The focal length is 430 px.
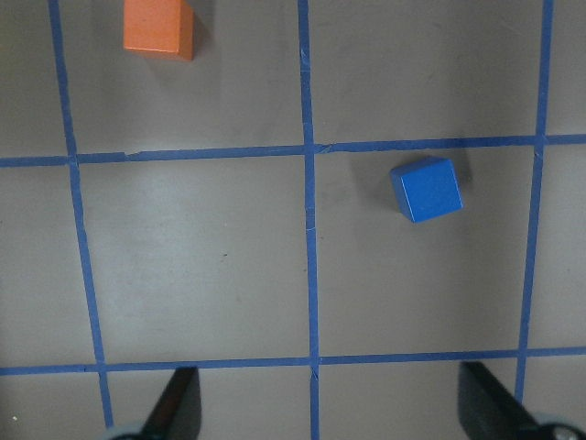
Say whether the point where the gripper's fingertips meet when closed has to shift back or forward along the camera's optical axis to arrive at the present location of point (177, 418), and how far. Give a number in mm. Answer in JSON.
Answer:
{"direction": "back", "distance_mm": 42}

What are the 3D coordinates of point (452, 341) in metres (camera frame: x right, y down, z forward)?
(0.178, 0.137, 0.481)

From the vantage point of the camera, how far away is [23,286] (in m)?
0.467

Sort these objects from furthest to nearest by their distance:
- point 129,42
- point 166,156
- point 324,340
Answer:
1. point 324,340
2. point 166,156
3. point 129,42

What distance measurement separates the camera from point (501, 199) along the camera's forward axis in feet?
1.467

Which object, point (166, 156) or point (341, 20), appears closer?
point (341, 20)

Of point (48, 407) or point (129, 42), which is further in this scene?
point (48, 407)

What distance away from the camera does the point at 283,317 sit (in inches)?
18.70

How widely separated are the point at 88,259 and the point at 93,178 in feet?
0.294

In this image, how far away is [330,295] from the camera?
0.469 meters

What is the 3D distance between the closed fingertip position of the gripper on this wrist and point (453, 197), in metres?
0.283

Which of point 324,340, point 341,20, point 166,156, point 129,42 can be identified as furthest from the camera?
point 324,340

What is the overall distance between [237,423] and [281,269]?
197mm

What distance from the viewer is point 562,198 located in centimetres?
44.7

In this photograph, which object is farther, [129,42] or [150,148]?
[150,148]

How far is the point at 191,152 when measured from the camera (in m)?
0.437

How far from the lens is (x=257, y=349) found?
48.3 cm

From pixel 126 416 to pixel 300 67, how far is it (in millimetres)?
441

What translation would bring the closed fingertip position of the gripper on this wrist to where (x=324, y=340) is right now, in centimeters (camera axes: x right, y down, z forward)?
(2.2, 7.8, 32.0)

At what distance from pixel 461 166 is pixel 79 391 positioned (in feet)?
1.634

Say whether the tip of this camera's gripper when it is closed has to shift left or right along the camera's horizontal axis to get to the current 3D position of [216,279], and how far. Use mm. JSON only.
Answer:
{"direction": "left", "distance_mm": 97}

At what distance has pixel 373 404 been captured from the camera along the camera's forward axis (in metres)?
0.497

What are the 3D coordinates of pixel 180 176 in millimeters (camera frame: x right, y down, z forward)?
(-118, -45, 442)

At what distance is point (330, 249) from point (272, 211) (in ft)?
0.245

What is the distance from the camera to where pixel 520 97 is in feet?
1.396

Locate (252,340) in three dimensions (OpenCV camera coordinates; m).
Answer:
(-0.048, 0.136, 0.481)

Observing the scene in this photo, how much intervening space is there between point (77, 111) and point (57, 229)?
12.7 centimetres
